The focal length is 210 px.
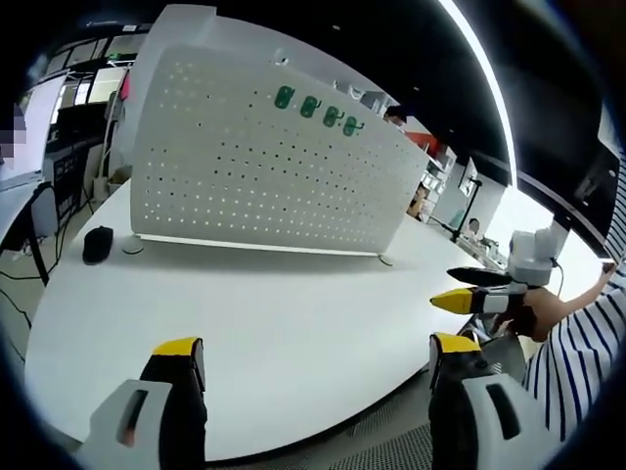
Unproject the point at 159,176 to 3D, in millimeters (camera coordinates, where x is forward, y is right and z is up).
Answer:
(275, -271, 114)

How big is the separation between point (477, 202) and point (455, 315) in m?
5.484

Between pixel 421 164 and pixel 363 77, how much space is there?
313.7 cm

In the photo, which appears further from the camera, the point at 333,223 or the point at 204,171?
the point at 333,223

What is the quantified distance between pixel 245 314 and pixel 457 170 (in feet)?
19.351

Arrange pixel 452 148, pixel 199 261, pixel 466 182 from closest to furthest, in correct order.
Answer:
pixel 199 261 → pixel 466 182 → pixel 452 148

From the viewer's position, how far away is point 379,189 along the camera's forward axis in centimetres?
51.4

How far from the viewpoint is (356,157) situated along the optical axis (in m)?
0.432

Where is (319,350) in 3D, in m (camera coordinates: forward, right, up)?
(0.270, 0.007, -0.156)

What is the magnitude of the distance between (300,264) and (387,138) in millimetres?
367

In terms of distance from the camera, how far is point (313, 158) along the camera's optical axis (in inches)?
15.42

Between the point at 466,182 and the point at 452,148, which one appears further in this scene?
the point at 452,148

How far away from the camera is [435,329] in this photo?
15.57 inches

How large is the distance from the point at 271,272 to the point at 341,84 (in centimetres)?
300.6

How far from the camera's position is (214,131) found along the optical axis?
28.4cm

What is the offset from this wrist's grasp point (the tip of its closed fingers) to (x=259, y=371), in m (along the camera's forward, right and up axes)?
(0.085, -0.064, -0.106)

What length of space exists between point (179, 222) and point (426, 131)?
16.096 feet

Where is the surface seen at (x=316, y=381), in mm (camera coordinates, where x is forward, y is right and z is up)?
(221, 2, -178)

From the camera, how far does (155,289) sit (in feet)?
0.784

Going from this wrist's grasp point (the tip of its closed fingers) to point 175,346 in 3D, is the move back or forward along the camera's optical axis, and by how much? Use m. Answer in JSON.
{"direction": "back", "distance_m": 0.046}

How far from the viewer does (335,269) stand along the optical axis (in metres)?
0.494

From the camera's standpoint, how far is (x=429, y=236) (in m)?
1.393

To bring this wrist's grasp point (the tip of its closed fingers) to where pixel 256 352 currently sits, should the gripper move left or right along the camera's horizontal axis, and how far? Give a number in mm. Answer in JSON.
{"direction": "left", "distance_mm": 72}

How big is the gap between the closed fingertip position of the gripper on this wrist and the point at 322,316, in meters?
0.226

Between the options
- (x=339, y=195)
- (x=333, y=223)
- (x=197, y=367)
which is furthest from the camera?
(x=333, y=223)

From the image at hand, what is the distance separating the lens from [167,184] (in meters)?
0.290

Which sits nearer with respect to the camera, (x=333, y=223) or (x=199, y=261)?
(x=199, y=261)
